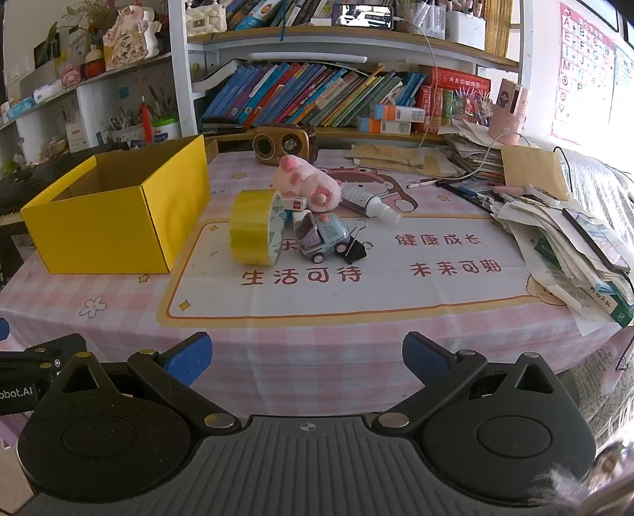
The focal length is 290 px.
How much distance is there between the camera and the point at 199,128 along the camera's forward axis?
71.5 centimetres

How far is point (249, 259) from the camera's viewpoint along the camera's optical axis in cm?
32.0

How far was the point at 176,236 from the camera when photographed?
35.3 cm

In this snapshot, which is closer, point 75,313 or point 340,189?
point 75,313

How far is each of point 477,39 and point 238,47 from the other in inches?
28.12

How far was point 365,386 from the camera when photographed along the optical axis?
29.2 centimetres

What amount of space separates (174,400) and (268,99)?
816 mm

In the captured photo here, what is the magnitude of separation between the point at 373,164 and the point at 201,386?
21.46 inches

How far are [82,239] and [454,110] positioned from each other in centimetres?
88.2

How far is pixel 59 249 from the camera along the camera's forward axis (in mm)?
306

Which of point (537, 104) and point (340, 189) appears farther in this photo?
point (537, 104)

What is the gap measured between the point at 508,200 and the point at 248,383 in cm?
51.5

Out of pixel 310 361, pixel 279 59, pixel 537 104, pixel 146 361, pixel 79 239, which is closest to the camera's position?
pixel 146 361

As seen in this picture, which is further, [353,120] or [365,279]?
[353,120]

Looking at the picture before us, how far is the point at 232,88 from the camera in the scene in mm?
695

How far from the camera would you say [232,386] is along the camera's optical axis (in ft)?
0.981

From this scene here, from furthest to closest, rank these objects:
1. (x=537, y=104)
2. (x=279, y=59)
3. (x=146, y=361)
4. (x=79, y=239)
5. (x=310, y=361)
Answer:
(x=537, y=104)
(x=279, y=59)
(x=79, y=239)
(x=310, y=361)
(x=146, y=361)

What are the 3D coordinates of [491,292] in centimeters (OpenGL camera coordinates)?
(22.1, -3.4, -30.1)

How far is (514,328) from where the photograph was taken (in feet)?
0.847

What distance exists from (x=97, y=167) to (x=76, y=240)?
231mm

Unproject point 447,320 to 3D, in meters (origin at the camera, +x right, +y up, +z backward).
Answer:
(0.144, -0.058, -0.273)

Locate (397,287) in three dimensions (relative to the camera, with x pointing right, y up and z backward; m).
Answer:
(0.101, -0.025, -0.315)

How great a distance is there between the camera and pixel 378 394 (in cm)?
29.9
